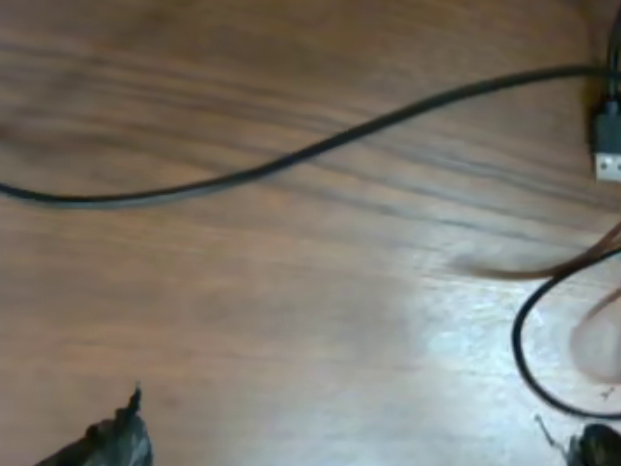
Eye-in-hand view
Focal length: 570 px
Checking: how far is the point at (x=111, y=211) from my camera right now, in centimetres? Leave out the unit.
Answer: 18.7
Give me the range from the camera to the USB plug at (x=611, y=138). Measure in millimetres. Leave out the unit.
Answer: 193
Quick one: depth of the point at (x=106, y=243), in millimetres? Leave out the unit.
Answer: 192
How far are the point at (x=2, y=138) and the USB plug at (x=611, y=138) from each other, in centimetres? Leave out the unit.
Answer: 19.4
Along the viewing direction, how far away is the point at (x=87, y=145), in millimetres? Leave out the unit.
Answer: 176
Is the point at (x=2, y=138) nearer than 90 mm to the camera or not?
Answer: no
